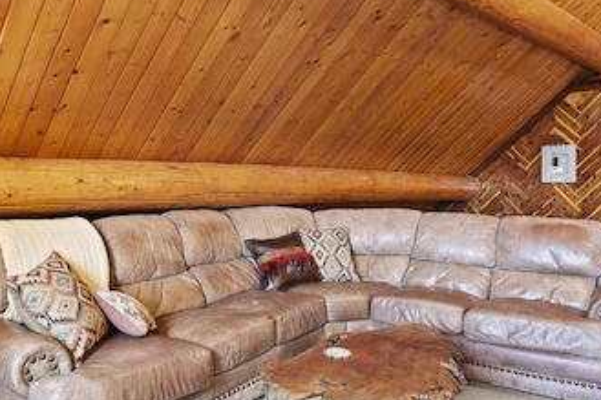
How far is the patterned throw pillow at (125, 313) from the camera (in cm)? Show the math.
Edges: (98, 291), (149, 334)
Physical size ≈ 31.2 cm
Size in the image = √((149 - 98)² + (334 - 291)²) = 67 px
Focal length ≈ 580 px
Distance from the camera = focal length · physical size / size in the image = 580 · 31.2 / 67 = 270.1 cm
